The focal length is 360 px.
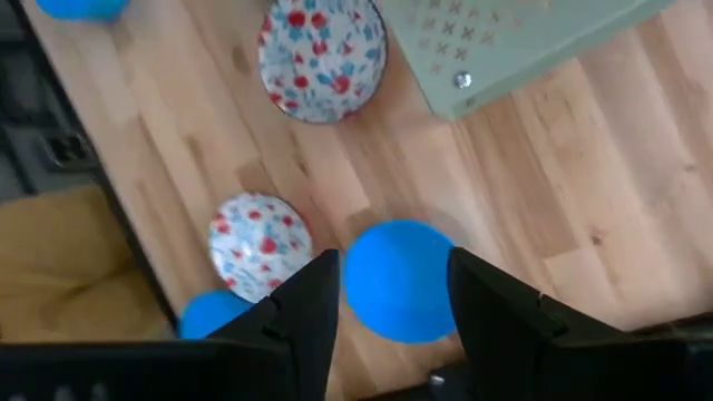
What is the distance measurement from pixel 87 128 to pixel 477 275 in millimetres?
563

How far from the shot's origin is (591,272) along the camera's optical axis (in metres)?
0.328

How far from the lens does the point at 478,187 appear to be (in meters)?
0.345

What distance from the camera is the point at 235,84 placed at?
15.77 inches

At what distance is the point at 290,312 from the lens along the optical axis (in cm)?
6.7

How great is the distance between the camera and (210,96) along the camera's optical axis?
413 mm

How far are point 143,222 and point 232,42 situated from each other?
259 millimetres

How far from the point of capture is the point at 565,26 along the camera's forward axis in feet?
0.615

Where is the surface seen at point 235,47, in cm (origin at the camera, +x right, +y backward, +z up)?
(-13.9, -39.4, 16.8)

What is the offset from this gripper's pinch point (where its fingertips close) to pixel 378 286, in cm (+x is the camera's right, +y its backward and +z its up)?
(0.5, -27.6, -7.2)

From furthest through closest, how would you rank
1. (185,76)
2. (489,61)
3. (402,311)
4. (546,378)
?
1. (185,76)
2. (402,311)
3. (489,61)
4. (546,378)

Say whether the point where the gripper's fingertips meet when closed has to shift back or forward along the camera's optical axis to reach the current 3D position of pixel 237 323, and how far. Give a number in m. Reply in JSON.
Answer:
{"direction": "back", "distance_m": 0.046}

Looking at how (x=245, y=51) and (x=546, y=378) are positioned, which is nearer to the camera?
(x=546, y=378)

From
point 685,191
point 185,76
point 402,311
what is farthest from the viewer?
point 185,76

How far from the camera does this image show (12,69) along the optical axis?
1.548 feet

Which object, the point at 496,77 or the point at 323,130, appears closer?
the point at 496,77

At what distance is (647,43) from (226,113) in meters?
0.402

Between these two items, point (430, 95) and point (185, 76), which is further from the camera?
point (185, 76)

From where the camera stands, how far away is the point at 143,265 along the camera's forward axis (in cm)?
48.5

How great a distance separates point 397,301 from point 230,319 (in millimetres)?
212

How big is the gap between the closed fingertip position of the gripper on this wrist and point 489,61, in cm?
14.5

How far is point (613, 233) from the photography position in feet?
1.041

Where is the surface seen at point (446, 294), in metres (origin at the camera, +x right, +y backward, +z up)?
(0.084, -0.368, -0.094)

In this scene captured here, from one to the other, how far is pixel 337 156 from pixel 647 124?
0.904ft

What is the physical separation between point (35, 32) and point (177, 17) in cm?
22.9

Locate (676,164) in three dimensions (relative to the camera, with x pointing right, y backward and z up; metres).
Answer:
(0.257, -0.296, 0.031)

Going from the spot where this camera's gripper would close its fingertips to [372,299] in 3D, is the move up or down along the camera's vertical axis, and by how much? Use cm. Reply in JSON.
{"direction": "down", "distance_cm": 8.6}
